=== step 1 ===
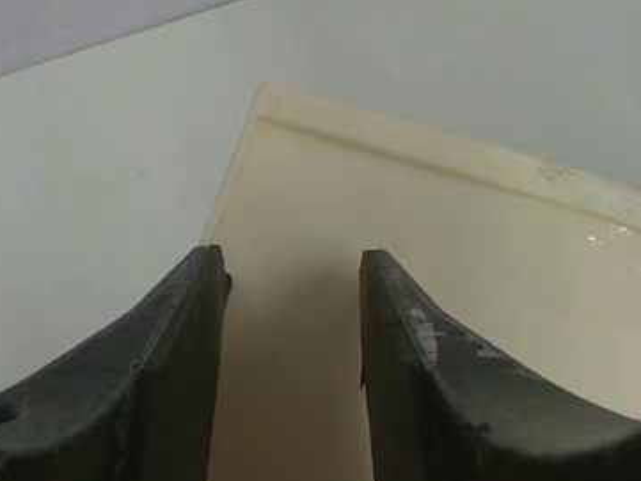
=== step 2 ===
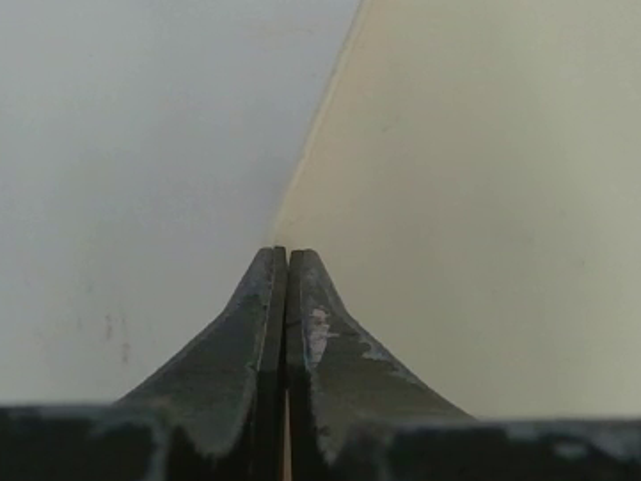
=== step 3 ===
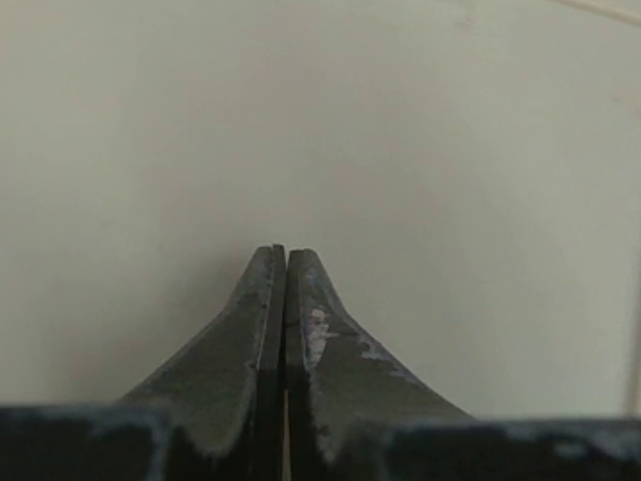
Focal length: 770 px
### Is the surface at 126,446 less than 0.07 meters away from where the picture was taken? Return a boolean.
True

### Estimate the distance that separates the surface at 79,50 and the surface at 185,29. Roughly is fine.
About 0.02 meters

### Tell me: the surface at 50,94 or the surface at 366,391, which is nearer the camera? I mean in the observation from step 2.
The surface at 366,391

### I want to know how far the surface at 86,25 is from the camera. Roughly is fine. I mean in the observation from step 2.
About 0.43 meters

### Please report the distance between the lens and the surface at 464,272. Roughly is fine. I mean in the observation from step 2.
About 0.16 meters

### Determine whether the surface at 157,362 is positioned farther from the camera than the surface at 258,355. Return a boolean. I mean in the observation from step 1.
False

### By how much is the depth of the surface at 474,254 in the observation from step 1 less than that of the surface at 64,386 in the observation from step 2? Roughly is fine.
0.22 meters

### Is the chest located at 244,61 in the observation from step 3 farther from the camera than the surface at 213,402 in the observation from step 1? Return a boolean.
True

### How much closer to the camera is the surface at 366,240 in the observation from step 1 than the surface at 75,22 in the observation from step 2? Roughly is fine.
0.28 meters

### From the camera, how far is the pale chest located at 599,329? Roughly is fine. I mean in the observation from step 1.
About 0.15 meters

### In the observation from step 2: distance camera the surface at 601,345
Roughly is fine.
About 0.15 meters

